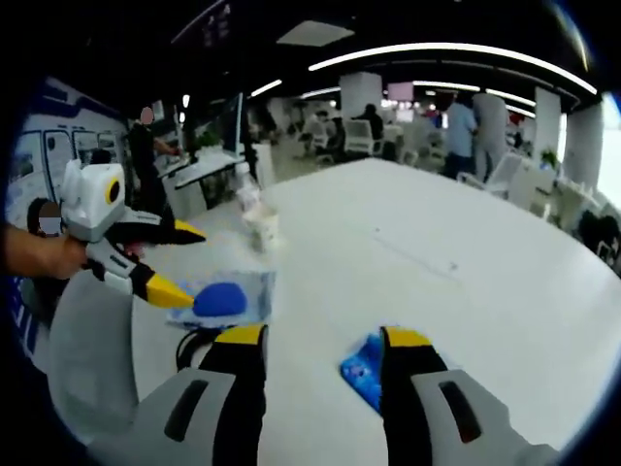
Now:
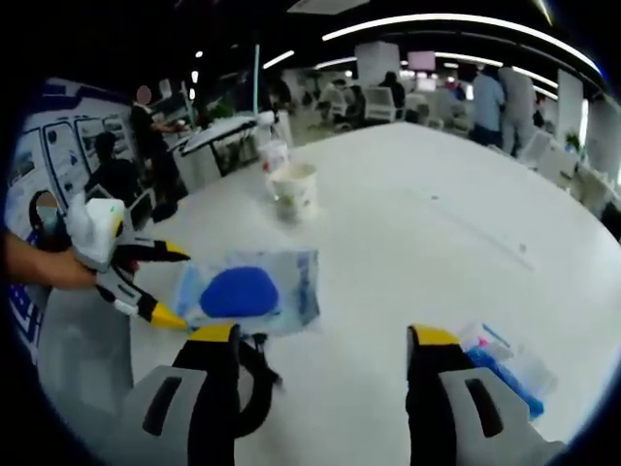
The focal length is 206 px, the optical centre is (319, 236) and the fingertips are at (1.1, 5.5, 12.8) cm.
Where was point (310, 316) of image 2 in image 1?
[266, 316]
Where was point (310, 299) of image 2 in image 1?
[268, 307]
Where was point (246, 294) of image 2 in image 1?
[224, 301]
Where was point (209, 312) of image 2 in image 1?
[197, 312]
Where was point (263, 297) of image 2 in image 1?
[236, 304]
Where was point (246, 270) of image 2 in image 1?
[225, 285]
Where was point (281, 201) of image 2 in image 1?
[252, 235]
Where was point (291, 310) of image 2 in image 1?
[255, 314]
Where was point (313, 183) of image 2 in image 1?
[276, 222]
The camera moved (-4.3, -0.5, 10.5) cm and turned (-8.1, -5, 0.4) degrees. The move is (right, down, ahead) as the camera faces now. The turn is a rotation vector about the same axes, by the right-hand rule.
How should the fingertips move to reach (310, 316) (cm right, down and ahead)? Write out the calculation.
Same point in image 1: (266, 316)
Lens distortion: too large to triangulate
Depth by eye ~ 19.6 cm
Right of the camera ~ -0.9 cm
Down from the camera ~ 8.1 cm
Offset = (right, down, depth) - fingertips = (-0.9, 8.1, 19.6) - (1.1, 5.5, 12.8) = (-2.0, 2.6, 6.8) cm
Would the fingertips close on that exact spot? no
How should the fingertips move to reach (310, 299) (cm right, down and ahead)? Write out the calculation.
Same point in image 1: (268, 307)
Lens distortion: too large to triangulate
Depth by eye ~ 20.6 cm
Right of the camera ~ -0.9 cm
Down from the camera ~ 6.5 cm
Offset = (right, down, depth) - fingertips = (-0.9, 6.5, 20.6) - (1.1, 5.5, 12.8) = (-2.0, 1.0, 7.8) cm
Would the fingertips close on that exact spot? no
